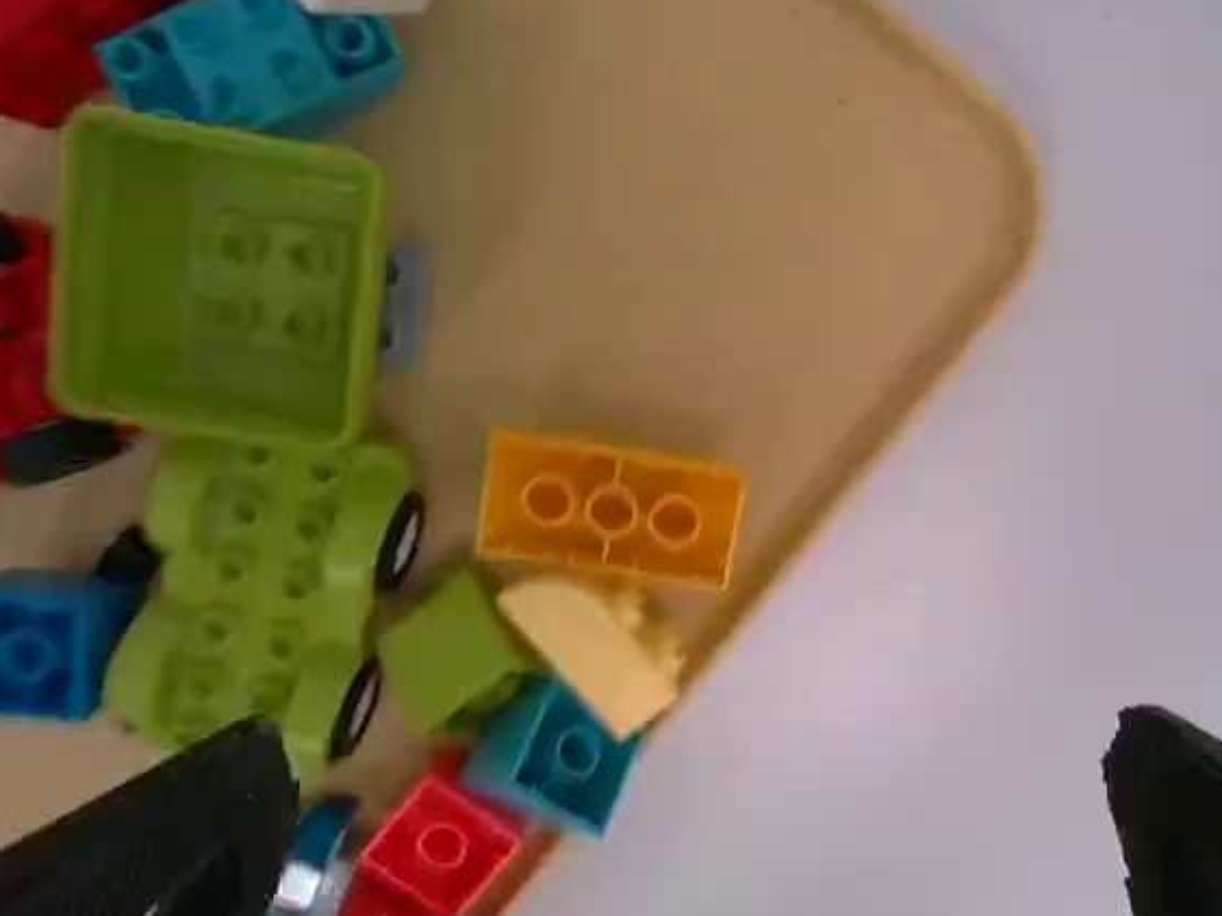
What width must the gripper clear to close on the orange plastic brick at column 613, row 511?
It measures about 3.2 centimeters.
The orange plastic brick at column 613, row 511, length end to end?
It measures roughly 6.5 centimeters.
What's the camera's distance to the tan parts tray at column 856, row 51?
Close to 22.2 centimeters.
What is the depth value of the orange plastic brick at column 613, row 511?
Approximately 21.8 centimeters.
